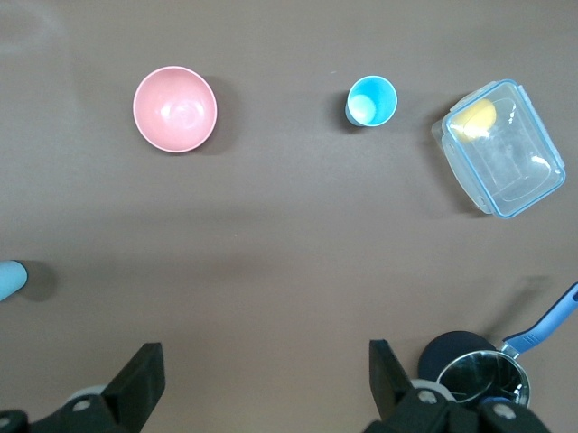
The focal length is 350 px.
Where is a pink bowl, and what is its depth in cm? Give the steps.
Pixel: (175, 103)
Edge pixels: (144, 79), (205, 139)
Size in pixels = sqrt((205 - 144)**2 + (139 - 79)**2) = 86 px
Physical size ~ 13.2 cm
Depth = focal length * physical size / size in pixels = 350 * 13.2 / 86 = 53.7 cm
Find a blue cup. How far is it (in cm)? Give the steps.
Pixel: (372, 98)
Edge pixels: (371, 76), (371, 125)
Size in pixels = 125 - 76 = 49 px
Physical size ~ 8.3 cm
Depth = focal length * physical size / size in pixels = 350 * 8.3 / 49 = 59.3 cm
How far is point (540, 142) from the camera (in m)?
0.57
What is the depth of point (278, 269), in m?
0.65
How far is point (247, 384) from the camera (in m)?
0.68
